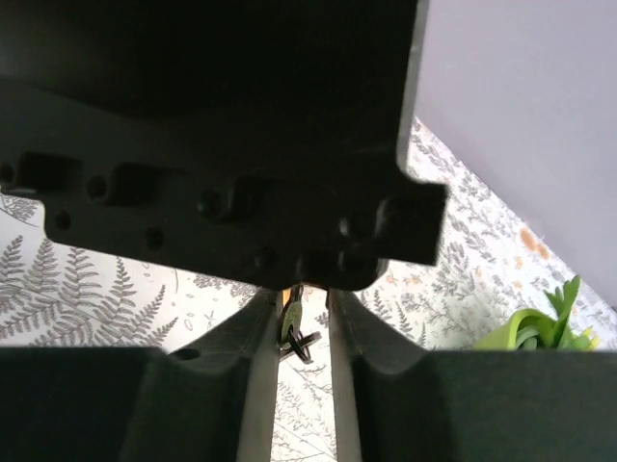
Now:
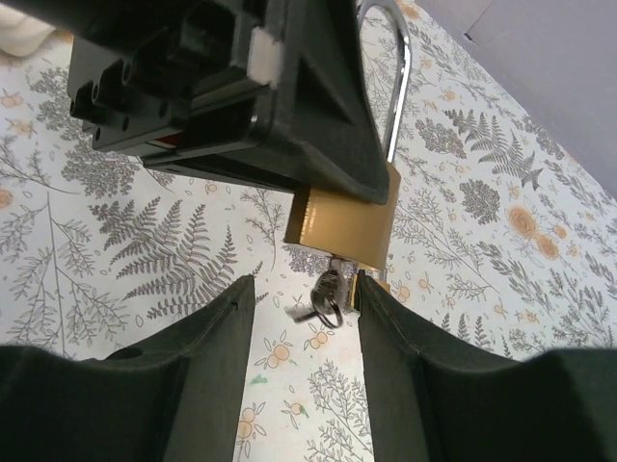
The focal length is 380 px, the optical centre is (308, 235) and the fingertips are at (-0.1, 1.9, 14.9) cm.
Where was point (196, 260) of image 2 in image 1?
[87, 301]
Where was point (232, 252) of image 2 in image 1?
[128, 283]
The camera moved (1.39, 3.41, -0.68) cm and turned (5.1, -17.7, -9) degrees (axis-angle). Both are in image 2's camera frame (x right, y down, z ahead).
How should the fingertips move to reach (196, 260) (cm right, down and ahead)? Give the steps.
Same point in image 1: (87, 301)
Lens distortion: small
Without the rotation = (87, 301) rotated by (-5.1, 17.7, 9) degrees = (213, 303)
Parallax in y = 303 - 260 = 43 px
Pixels from centre = 303 - 235 = 68 px
Depth = (focal length · move down - pixels from centre · move ahead) / parallax = (380 · 3.41 - 68 · (-0.68)) / 43 = (1295.8 - (-46.24)) / 43 = 1342.04 / 43 = 31.2 cm
Right of the camera = (x - centre x) · depth / focal length = (196 - 308) · 31.2 / 380 = -9.2 cm
Down from the camera = (y - centre y) · depth / focal length = (260 - 235) · 31.2 / 380 = 2.1 cm
From the fingertips = (right, down, depth) - fingertips = (-9.2, 2.1, 31.2) - (-0.1, 1.9, 14.9) = (-9.1, 0.2, 16.3) cm
Would closing now pinch that exact spot? no
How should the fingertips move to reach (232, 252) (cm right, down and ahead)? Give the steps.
Same point in image 1: (128, 283)
Lens distortion: small
Without the rotation = (128, 283) rotated by (-5.1, 17.7, 9) degrees = (248, 294)
Parallax in y = 294 - 252 = 42 px
Pixels from centre = 294 - 235 = 59 px
Depth = (focal length · move down - pixels from centre · move ahead) / parallax = (380 · 3.41 - 59 · (-0.68)) / 42 = (1295.8 - (-40.12)) / 42 = 1335.92 / 42 = 31.8 cm
Right of the camera = (x - centre x) · depth / focal length = (232 - 308) · 31.8 / 380 = -6.4 cm
Down from the camera = (y - centre y) · depth / focal length = (252 - 235) · 31.8 / 380 = 1.4 cm
From the fingertips = (right, down, depth) - fingertips = (-6.4, 1.4, 31.8) - (-0.1, 1.9, 14.9) = (-6.3, -0.5, 16.9) cm
Would closing now pinch that exact spot? no
